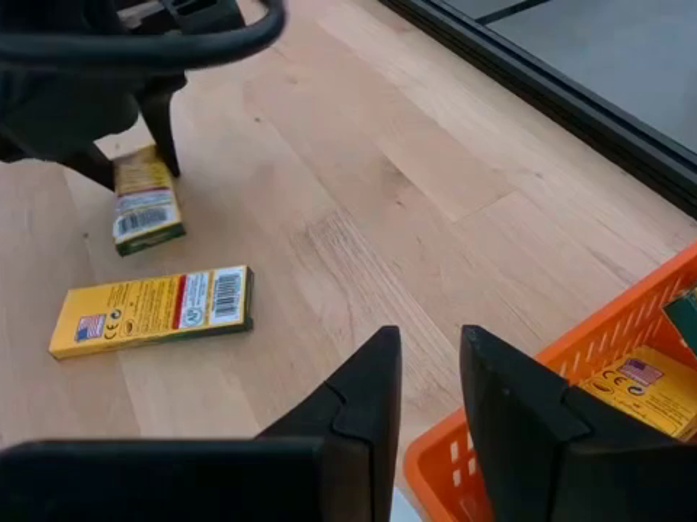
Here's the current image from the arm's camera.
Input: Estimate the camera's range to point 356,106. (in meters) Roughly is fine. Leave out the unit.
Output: 0.35
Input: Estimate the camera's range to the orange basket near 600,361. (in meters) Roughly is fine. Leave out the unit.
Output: 0.18
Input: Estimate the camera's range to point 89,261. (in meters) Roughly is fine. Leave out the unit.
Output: 0.28
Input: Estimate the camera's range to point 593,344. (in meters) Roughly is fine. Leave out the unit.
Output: 0.16
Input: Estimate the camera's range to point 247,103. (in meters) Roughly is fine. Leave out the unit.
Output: 0.36
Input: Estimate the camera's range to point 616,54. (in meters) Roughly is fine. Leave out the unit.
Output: 1.82
